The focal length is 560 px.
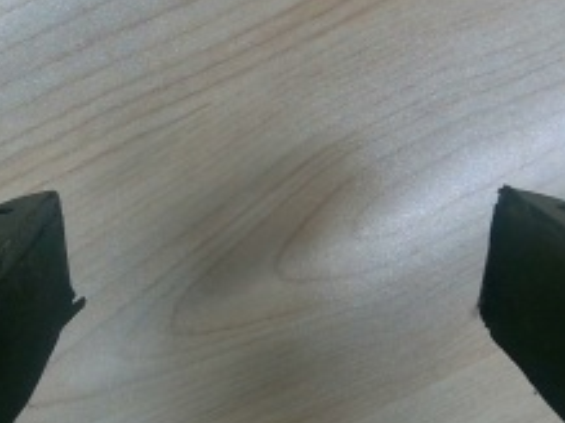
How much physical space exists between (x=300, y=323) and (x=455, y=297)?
1.59 inches

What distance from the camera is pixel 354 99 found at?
136 mm

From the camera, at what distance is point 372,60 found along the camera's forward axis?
0.135 metres

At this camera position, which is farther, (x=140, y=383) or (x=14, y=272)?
(x=140, y=383)

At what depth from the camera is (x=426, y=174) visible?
14.1 cm

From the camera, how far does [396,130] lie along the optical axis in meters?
0.139

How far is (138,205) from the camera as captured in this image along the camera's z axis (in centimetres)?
13.5

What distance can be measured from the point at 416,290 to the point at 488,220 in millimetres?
25

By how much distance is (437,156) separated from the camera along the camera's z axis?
0.141 metres

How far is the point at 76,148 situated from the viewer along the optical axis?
0.131 m

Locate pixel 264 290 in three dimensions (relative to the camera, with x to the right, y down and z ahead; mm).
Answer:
(-5, 20, 141)

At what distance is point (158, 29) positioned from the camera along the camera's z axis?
12.9 cm

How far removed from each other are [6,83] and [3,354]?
0.245 feet

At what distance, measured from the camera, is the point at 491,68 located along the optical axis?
0.139 meters

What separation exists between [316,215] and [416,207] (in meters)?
0.025

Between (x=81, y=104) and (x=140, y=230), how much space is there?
33 mm

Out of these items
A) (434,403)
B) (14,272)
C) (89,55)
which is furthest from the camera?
(434,403)

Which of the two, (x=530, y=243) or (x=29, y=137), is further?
(x=29, y=137)

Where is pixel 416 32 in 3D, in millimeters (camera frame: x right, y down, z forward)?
(31, -42, 135)

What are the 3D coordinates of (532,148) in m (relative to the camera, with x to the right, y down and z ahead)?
(0.061, -0.015, 0.143)

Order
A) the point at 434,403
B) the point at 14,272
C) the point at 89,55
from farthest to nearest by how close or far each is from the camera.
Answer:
1. the point at 434,403
2. the point at 89,55
3. the point at 14,272

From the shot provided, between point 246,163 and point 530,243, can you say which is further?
point 246,163

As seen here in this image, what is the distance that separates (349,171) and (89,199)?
0.209ft
